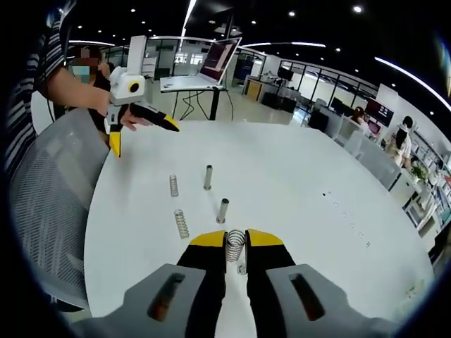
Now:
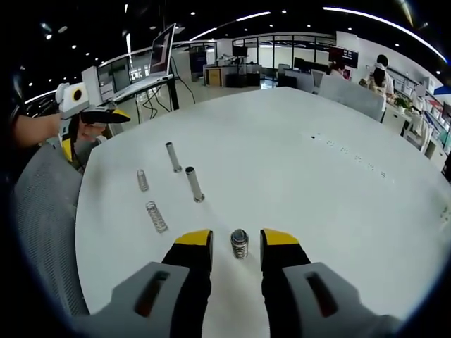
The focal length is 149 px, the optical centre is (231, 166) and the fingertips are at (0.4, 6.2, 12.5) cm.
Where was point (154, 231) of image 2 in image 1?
[177, 235]
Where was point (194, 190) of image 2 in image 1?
[220, 214]
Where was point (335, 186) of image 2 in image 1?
[323, 245]
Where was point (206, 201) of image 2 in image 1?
[225, 223]
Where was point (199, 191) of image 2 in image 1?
[223, 216]
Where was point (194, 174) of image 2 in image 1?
[227, 206]
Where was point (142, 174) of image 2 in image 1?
[174, 179]
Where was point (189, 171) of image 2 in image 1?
[225, 203]
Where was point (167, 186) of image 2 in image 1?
[195, 199]
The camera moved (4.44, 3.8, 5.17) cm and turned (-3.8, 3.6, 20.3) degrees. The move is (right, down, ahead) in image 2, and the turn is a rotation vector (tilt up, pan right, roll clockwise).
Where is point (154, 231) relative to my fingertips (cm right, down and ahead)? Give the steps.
Match in image 1: (177, 235)
Lens distortion: too large to triangulate
Estimated depth ≈ 17.1 cm
Right of the camera ≈ -10.6 cm
Down from the camera ≈ 8.9 cm
From the fingertips = (right, down, depth) - fingertips = (-10.6, 8.9, 17.1) - (0.4, 6.2, 12.5) = (-11.0, 2.7, 4.6) cm
Is that point where the fingertips would close? no
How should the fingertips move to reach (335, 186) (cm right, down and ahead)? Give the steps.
Match in image 1: (323, 245)
Lens distortion: too large to triangulate
Estimated depth ≈ 21.1 cm
Right of the camera ≈ 17.9 cm
Down from the camera ≈ 3.6 cm
From the fingertips = (right, down, depth) - fingertips = (17.9, 3.6, 21.1) - (0.4, 6.2, 12.5) = (17.5, -2.6, 8.6) cm
Is that point where the fingertips would close? no
